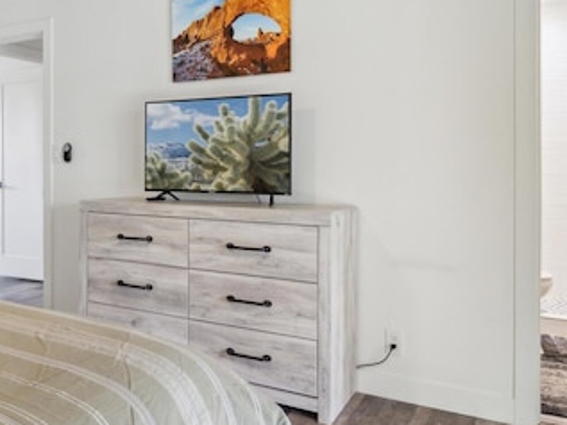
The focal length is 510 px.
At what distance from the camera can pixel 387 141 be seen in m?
2.57

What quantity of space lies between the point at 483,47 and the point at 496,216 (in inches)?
30.3

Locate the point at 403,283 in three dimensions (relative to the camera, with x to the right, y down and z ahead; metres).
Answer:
(0.57, 0.34, 2.59)

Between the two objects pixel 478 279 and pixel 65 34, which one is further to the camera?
pixel 65 34

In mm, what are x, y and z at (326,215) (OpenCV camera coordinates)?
(176, 7, 2250)

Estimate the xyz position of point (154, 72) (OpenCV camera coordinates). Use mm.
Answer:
(-811, -879, 3093)

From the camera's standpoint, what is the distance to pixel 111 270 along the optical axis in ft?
8.89

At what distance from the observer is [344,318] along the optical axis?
244 centimetres

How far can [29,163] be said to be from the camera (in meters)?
4.94

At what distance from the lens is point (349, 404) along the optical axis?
2565 mm

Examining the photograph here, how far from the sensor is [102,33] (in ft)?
10.6

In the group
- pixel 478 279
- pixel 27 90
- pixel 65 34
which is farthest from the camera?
pixel 27 90

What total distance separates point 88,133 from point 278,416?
2.64 m

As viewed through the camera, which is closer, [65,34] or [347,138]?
[347,138]

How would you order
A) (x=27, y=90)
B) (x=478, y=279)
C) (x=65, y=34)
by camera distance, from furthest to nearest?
(x=27, y=90)
(x=65, y=34)
(x=478, y=279)

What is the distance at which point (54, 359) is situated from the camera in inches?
41.2

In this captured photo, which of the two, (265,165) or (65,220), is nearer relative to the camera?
(265,165)

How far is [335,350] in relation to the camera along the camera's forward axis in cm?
235

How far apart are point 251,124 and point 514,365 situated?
165cm

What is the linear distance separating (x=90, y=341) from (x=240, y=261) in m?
1.29

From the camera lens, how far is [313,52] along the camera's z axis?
2674mm

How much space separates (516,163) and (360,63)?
0.86 meters

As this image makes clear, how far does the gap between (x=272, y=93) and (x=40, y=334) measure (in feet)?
6.17
